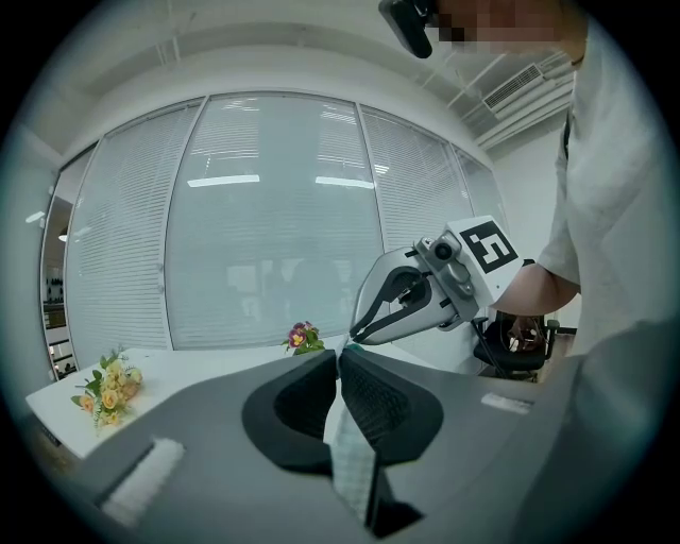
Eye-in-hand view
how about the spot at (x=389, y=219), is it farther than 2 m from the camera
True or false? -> False.
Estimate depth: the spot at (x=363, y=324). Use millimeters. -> 133 mm.
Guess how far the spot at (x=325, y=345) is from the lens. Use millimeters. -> 606 mm.
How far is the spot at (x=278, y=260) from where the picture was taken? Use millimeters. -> 668 mm.
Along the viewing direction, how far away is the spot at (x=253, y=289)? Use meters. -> 0.629 m.
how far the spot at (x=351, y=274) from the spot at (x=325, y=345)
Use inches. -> 13.4 in.
